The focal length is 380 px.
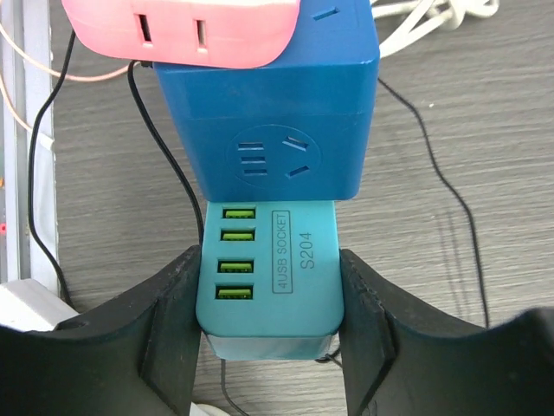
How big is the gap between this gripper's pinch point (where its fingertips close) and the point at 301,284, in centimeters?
3.2

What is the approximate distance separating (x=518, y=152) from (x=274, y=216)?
0.750 feet

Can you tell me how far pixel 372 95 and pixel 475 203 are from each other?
0.211m

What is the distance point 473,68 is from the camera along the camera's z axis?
0.917 ft

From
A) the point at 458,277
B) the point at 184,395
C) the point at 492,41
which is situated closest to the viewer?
the point at 184,395

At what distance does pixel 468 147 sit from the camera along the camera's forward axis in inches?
10.73

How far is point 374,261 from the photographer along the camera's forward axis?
10.36 inches

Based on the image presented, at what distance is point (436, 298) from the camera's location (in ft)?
0.853

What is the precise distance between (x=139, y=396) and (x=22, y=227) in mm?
253

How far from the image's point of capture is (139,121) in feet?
0.905

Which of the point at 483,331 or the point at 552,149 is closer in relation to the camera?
the point at 483,331

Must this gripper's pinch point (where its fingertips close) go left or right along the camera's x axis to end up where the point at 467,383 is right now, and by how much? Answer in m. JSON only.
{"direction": "right", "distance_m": 0.029}

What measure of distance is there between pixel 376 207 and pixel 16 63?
0.961ft

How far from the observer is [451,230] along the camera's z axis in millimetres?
266

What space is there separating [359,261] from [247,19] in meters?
0.079

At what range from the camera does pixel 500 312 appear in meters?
0.259

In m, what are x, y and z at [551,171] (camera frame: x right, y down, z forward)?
(0.200, -0.027, 0.270)

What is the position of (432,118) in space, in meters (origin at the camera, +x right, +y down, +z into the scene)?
(0.114, -0.066, 0.275)

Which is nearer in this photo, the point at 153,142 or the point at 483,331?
the point at 483,331

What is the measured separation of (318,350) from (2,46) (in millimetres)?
328

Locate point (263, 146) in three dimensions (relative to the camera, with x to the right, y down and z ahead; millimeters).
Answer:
(-4, -18, 108)

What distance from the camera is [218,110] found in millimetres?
96

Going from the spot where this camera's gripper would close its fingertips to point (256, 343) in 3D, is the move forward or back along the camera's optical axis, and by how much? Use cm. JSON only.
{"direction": "back", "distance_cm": 3.3}

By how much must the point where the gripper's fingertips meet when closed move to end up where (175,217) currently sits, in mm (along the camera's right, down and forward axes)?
(-70, -12, 118)

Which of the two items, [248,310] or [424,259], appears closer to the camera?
[248,310]

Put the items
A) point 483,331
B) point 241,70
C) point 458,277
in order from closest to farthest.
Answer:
1. point 483,331
2. point 241,70
3. point 458,277

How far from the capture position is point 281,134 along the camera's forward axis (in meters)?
0.105
